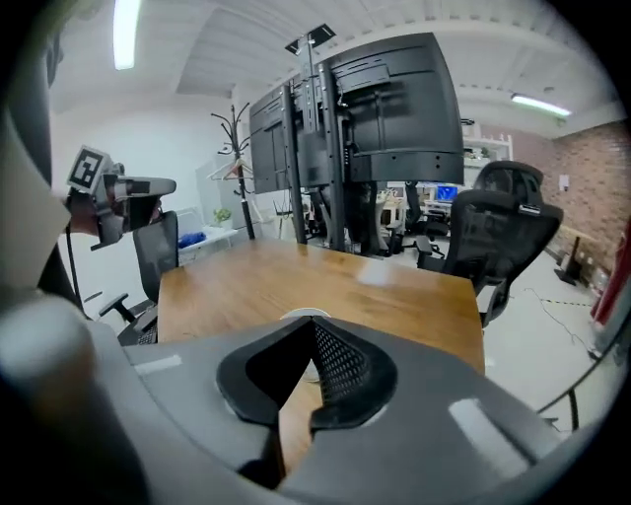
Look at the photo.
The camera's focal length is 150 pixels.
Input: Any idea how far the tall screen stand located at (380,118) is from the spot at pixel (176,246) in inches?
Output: 43.1 in
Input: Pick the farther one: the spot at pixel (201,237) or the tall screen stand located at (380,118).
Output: the spot at pixel (201,237)
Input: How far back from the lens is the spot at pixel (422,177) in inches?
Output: 15.9 in
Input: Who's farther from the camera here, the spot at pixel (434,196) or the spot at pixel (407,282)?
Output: the spot at pixel (434,196)
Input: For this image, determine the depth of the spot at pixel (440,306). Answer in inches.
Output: 9.5 in
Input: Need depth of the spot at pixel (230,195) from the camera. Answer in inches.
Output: 54.9 in
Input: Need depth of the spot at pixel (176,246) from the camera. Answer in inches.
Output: 24.3 in
